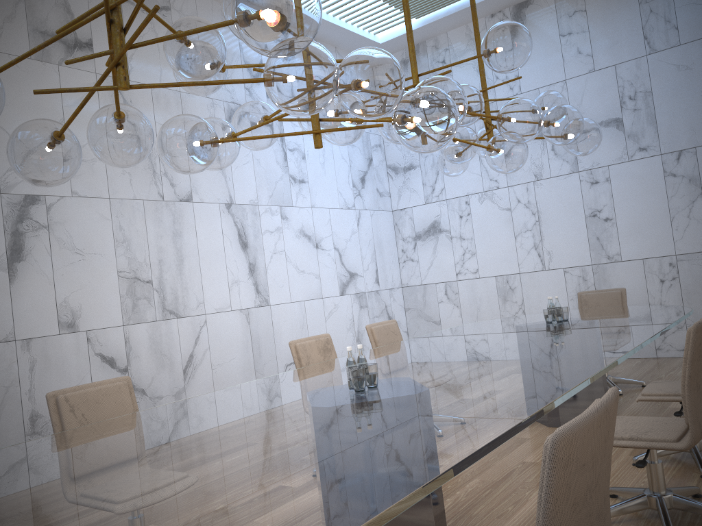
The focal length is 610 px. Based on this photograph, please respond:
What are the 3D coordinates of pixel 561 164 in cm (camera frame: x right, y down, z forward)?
(284, -134, 823)

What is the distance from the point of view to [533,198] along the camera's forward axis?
8.47 m

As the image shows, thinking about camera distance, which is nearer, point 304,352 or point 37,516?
point 37,516

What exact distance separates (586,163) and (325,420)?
6.76m

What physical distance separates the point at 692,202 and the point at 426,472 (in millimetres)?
7018

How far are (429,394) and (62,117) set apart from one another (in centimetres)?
467

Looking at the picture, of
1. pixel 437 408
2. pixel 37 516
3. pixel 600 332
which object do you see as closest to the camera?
pixel 37 516

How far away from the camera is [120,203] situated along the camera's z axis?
6025 mm

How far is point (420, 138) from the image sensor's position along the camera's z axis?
8.23 feet

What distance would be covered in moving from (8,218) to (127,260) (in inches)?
45.4

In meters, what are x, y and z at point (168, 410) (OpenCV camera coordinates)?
(-0.93, 0.75, 3.10)

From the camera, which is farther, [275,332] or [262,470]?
[275,332]

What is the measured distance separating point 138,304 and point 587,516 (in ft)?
17.5

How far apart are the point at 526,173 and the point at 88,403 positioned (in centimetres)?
681

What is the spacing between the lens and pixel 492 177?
8.83 metres

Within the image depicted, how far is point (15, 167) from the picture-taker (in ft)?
8.02

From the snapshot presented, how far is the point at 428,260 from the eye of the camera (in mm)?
9531

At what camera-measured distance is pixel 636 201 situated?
768 cm

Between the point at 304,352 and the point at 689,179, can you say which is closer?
the point at 304,352

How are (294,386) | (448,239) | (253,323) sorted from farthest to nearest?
1. (448,239)
2. (253,323)
3. (294,386)

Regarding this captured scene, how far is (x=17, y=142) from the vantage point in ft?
7.90

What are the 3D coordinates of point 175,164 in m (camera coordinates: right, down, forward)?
(-0.81, -0.46, 2.80)

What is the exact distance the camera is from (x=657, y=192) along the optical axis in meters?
7.52
